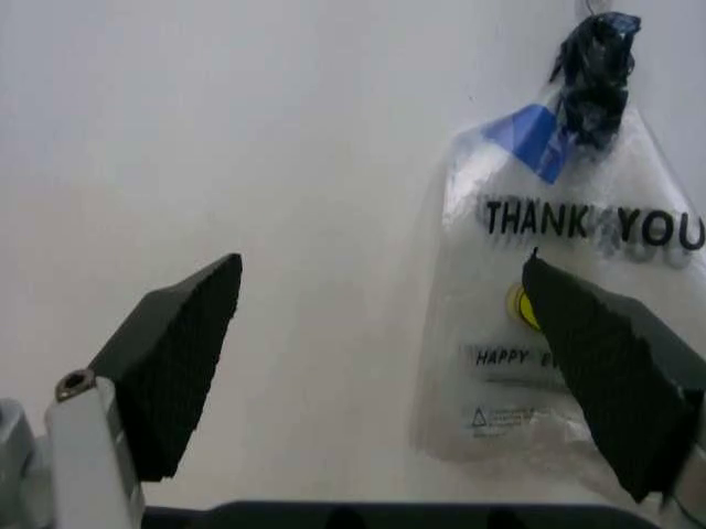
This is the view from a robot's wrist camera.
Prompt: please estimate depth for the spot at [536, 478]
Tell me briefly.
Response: About 55.5 centimeters from the camera.

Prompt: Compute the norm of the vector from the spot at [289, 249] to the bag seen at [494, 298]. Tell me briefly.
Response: Around 26.8 centimeters.

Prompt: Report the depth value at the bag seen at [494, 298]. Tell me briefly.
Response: Estimated at 44.8 centimeters.

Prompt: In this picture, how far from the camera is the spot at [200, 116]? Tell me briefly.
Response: 44.0 centimeters or so.

